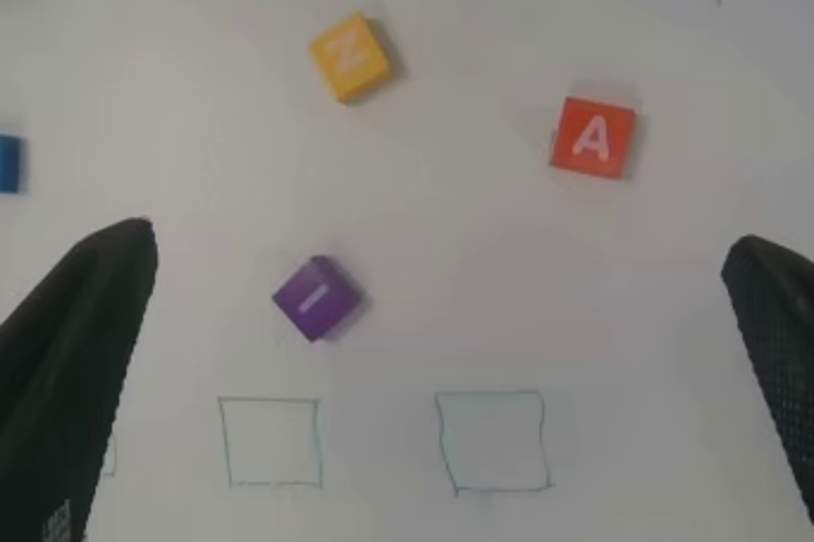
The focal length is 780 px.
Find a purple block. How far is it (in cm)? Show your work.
Position in the image: (318, 299)
Endpoints: (294, 322), (343, 273)
Apparent span = sqrt((343 - 294)^2 + (322 - 273)^2) = 69 px
Physical span ≈ 3.3 cm
Distance from the camera = focal length * physical span / apparent span = 780 * 3.3 / 69 = 37.3 cm
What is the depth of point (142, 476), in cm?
40.6
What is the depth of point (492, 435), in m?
0.367
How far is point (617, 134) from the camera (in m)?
0.331
